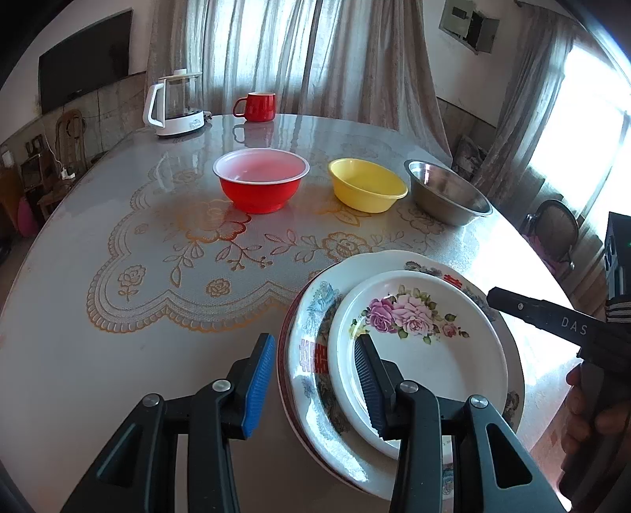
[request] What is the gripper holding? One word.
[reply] Nothing
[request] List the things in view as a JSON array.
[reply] ["table", "stacked plates", "red bowl", "yellow bowl", "metal bowl", "red mug", "white kettle with clear body", "curtains", "wall-mounted TV", "chairs", "gripper", "hand"]
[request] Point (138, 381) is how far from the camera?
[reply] The depth of point (138, 381) is 13.2 cm.
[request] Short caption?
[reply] Gripper over a table with plates and bowls
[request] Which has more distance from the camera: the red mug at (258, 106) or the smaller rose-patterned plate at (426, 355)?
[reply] From the camera's viewpoint, the farther of the smaller rose-patterned plate at (426, 355) and the red mug at (258, 106) is the red mug.
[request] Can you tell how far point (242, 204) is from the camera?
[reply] The range from the camera to point (242, 204) is 26.1 cm.
